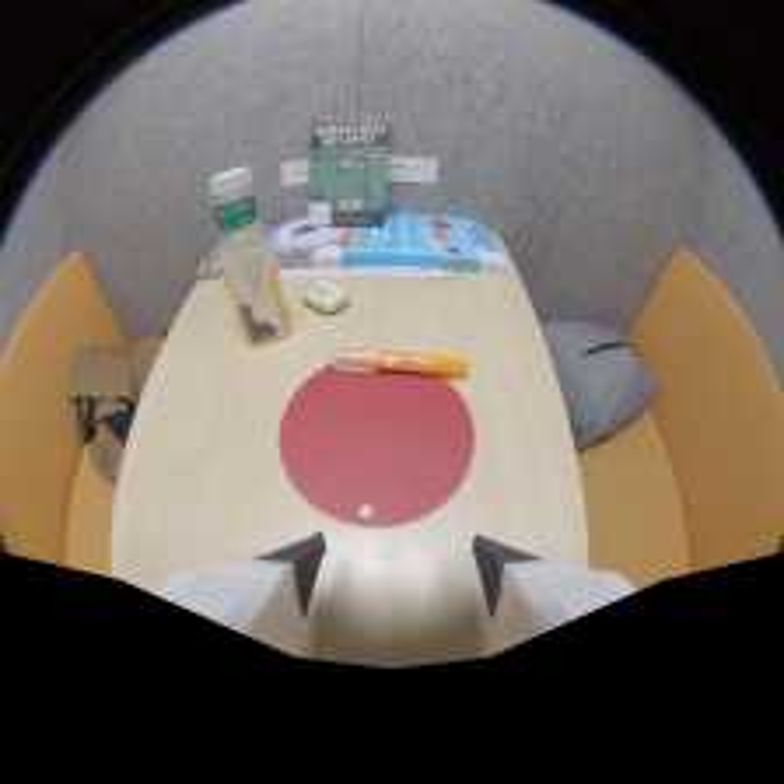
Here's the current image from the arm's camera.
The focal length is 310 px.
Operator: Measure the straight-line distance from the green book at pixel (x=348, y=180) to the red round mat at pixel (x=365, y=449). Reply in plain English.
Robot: The segment joining the green book at pixel (x=348, y=180) and the red round mat at pixel (x=365, y=449) has a length of 44.9 cm.
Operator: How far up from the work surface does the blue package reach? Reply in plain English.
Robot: In this pose, the height of the blue package is 2.8 cm.
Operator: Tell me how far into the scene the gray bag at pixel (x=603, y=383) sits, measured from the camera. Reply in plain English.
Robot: The estimated depth of the gray bag at pixel (x=603, y=383) from the camera is 47.8 cm.
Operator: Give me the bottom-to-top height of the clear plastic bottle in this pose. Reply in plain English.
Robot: In this pose, the height of the clear plastic bottle is 18.9 cm.
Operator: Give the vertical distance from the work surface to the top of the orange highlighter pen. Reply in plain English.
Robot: Measured up from the work surface, the highest point of the orange highlighter pen is at 2.1 cm.
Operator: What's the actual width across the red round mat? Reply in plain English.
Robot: The red round mat has a width of 16.4 cm.
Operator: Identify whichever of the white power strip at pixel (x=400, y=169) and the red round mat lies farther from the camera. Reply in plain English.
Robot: Ranking the white power strip at pixel (x=400, y=169) and the red round mat by depth, the farther comes out as the white power strip.
